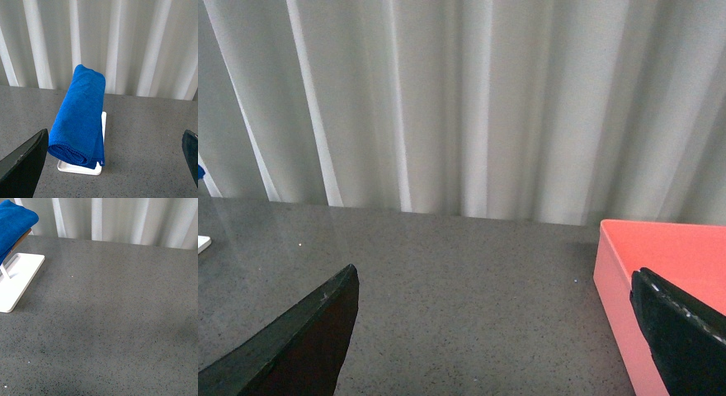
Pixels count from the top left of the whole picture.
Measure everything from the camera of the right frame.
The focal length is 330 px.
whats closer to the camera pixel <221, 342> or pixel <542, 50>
Pixel <221, 342>.
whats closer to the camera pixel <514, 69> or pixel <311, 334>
Pixel <311, 334>.
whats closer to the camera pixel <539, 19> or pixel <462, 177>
Pixel <539, 19>.
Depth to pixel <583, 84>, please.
53 cm.
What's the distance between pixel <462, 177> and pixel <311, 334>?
60 cm.
